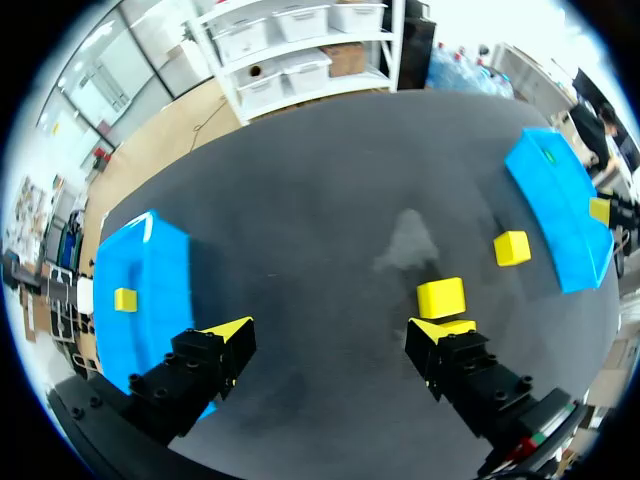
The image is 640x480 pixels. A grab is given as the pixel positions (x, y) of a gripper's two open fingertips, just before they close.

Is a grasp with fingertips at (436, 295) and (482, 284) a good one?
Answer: No

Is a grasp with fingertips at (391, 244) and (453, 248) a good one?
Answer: No

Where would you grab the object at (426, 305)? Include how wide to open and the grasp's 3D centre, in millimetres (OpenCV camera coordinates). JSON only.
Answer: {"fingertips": [[434, 258], [439, 339]], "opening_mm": 77, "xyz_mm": [99, 50, 171]}

